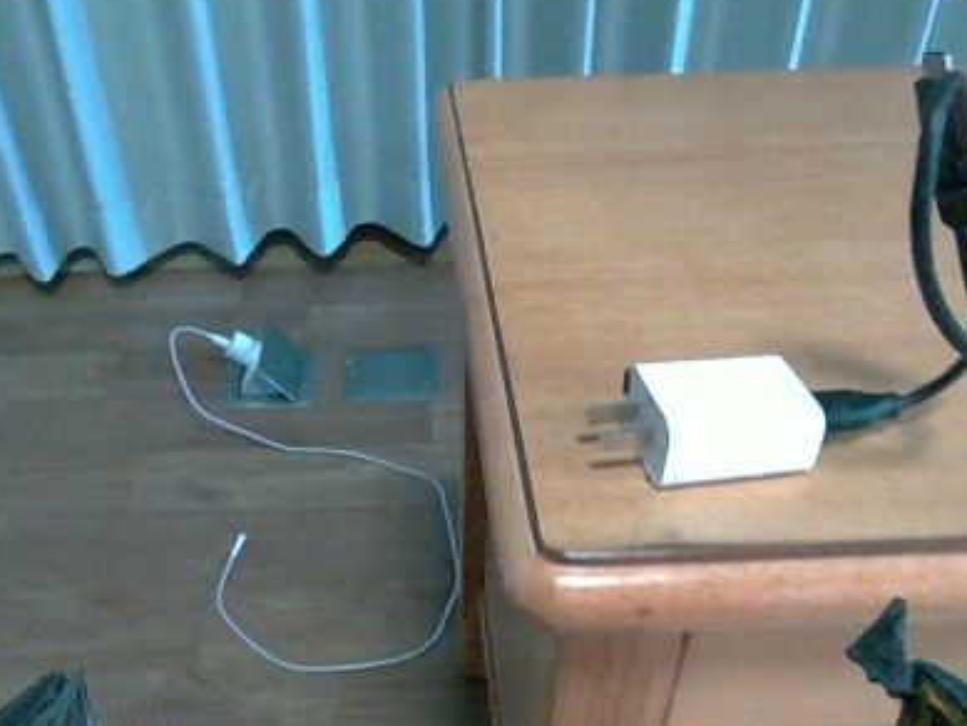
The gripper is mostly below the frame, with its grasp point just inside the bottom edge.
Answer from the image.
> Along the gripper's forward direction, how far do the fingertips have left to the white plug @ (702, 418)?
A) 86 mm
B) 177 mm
B) 177 mm
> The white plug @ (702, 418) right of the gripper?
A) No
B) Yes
B) Yes
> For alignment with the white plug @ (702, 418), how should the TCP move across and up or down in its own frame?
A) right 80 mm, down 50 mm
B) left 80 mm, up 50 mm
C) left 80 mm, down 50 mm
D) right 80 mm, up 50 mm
A) right 80 mm, down 50 mm
